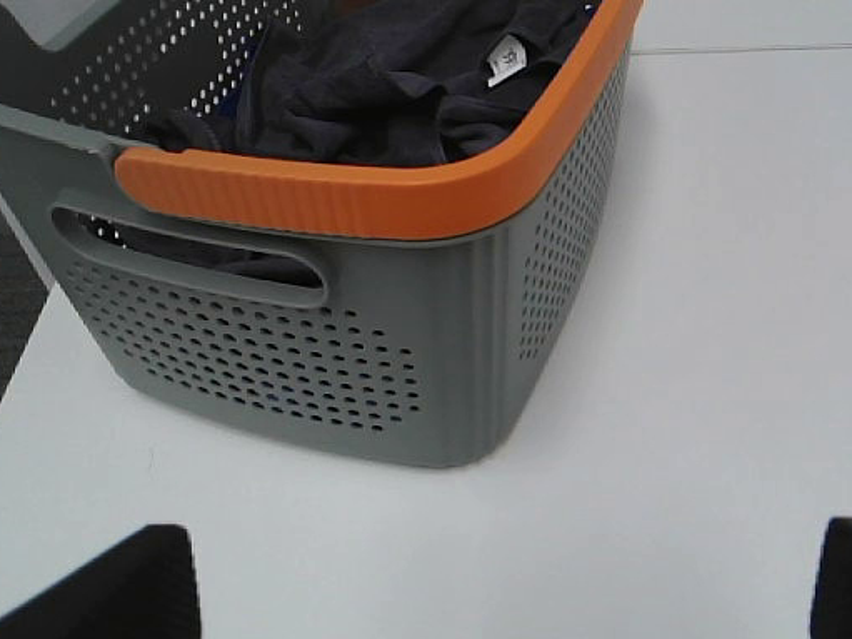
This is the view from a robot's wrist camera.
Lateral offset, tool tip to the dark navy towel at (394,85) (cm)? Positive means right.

-5.9

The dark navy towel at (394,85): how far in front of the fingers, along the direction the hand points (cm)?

41.0

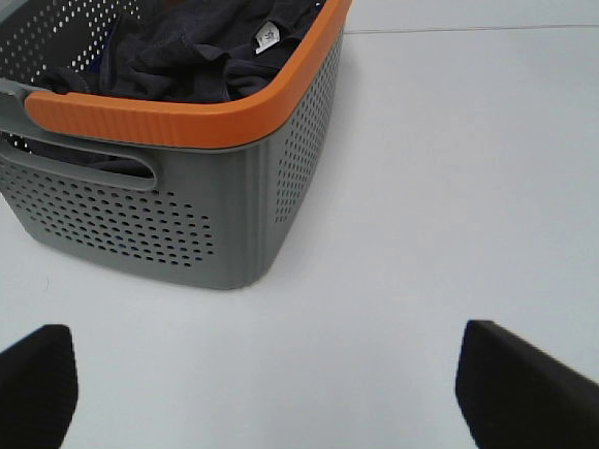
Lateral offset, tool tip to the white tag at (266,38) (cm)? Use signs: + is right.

+0.6

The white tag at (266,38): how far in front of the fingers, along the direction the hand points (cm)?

42.6

